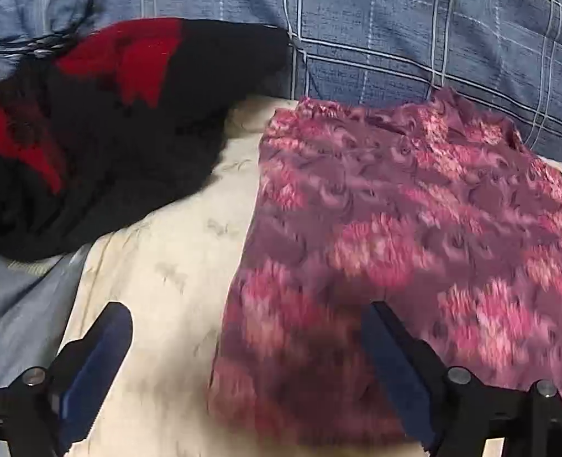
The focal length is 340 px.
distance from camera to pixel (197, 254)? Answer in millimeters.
253
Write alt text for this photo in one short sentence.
Gripper fingers hover near a floral cloth and a black-and-red cloth on a cream and blue surface.
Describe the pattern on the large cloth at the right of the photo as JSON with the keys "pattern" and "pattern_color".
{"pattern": "floral", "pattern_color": "pink"}
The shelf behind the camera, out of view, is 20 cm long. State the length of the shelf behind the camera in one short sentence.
The shelf behind the camera is 20 cm long.
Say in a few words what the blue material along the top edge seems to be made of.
Denim-like fabric
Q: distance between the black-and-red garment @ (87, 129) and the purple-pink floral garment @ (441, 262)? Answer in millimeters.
292
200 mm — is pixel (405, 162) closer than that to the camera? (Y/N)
N
